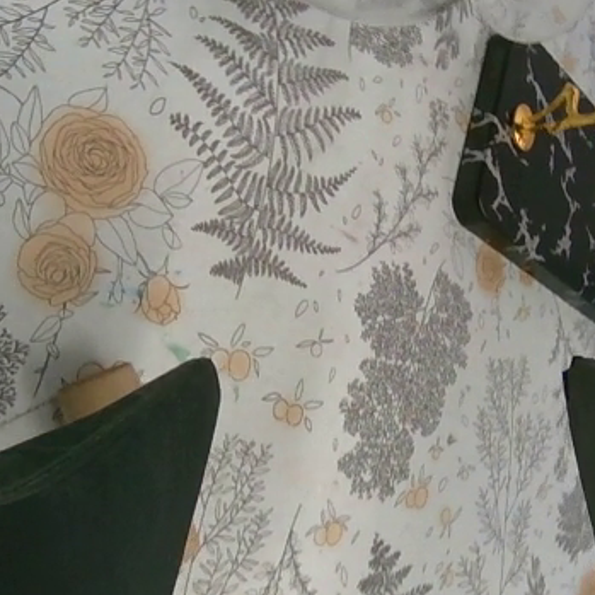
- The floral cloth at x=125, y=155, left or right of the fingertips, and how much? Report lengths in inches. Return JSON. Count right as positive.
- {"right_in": -4.0}
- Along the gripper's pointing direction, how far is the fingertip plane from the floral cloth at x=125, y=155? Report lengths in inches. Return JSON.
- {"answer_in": 4.7}
